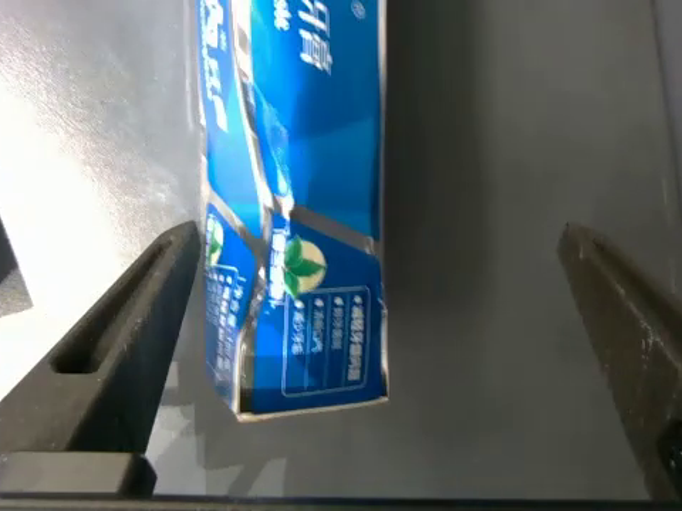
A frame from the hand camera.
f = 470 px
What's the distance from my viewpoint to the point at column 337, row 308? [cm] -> The distance between the lens and the point at column 337, row 308 is 9.4 cm.
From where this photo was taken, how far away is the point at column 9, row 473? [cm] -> Measured from the camera, the point at column 9, row 473 is 6.1 cm away.
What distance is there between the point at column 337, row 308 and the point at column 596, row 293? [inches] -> The Euclidean distance from the point at column 337, row 308 to the point at column 596, row 293 measures 2.4 in.
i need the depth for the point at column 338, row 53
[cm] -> Seen from the camera, the point at column 338, row 53 lies at a depth of 9.3 cm.
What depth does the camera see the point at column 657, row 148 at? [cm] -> Seen from the camera, the point at column 657, row 148 lies at a depth of 19.2 cm.
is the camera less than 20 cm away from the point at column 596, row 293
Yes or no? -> Yes
